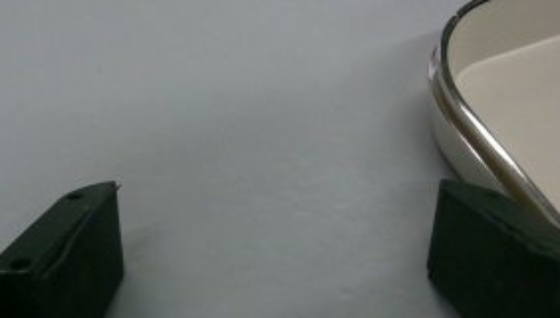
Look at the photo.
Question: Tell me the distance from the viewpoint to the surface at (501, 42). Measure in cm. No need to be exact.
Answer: Roughly 14 centimeters from the viewpoint.

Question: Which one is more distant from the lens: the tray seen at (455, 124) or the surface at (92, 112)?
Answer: I think the surface at (92, 112).

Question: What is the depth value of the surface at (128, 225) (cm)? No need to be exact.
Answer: The depth is 12 centimeters.

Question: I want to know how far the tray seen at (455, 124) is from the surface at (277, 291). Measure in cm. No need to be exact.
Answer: Estimated: 6 centimeters.

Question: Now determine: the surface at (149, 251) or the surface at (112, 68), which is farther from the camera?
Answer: Looks like the surface at (112, 68).

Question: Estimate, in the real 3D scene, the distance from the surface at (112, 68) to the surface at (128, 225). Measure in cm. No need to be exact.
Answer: Approximately 6 centimeters.

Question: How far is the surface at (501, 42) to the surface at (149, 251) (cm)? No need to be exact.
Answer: Looks like 13 centimeters.

